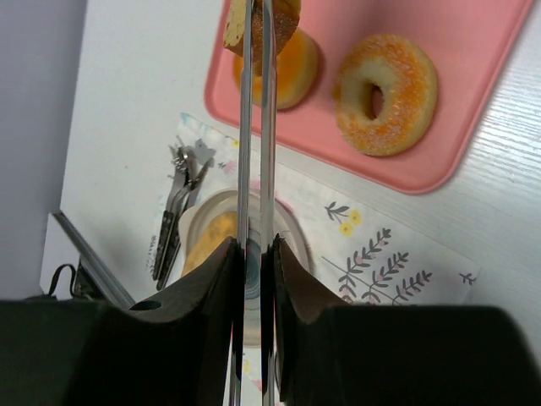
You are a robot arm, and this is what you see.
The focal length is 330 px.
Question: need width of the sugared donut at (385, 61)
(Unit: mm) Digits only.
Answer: 83

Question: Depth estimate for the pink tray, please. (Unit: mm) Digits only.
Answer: 247

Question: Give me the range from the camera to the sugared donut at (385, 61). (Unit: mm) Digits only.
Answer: 253

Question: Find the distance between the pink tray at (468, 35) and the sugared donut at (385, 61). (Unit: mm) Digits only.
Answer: 64

